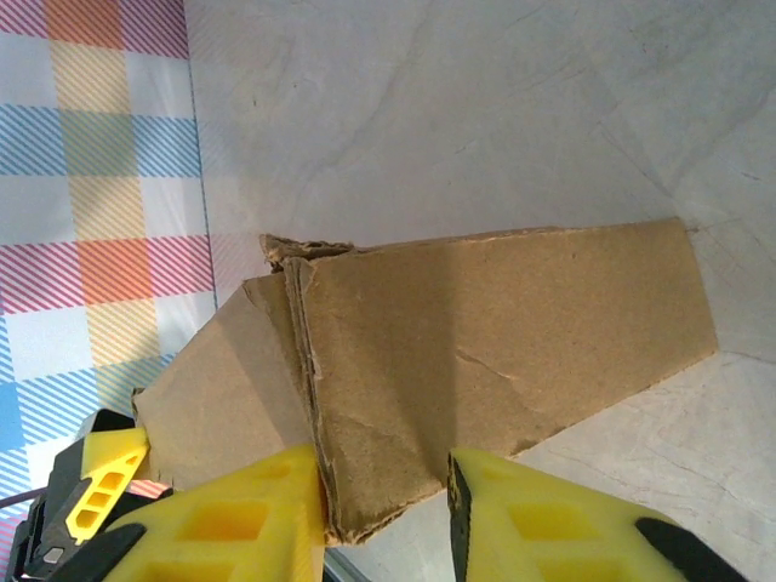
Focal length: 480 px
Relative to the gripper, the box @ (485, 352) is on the right.
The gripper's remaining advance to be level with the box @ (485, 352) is 2.8 cm.
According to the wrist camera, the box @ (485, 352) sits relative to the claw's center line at 1.0 cm up.
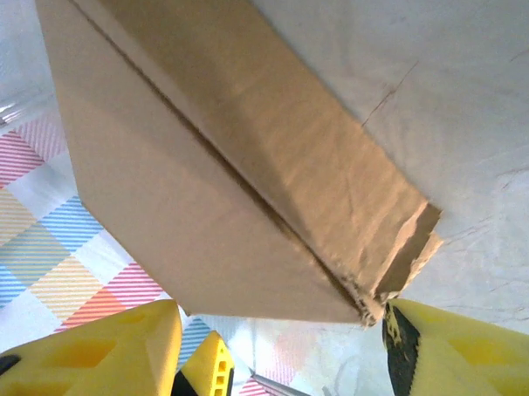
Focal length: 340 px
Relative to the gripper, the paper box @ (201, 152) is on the left.
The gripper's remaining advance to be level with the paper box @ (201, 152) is 4.4 cm.
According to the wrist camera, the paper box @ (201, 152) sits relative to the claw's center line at 3.1 cm up.
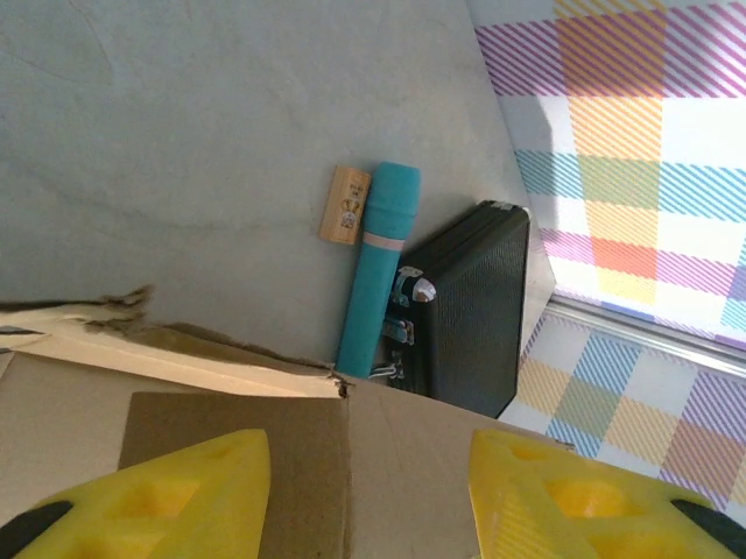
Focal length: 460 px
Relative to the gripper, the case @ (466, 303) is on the right.
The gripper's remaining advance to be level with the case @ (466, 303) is 33.2 cm.
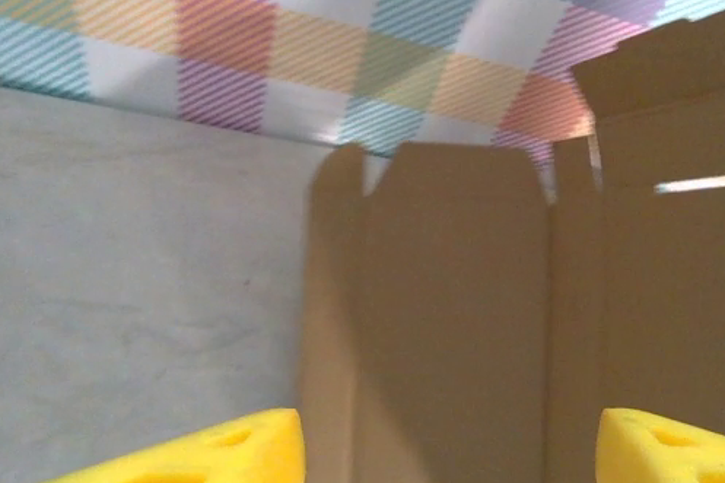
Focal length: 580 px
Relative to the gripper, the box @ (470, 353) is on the right.
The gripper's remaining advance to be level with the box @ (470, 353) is 20.4 cm.
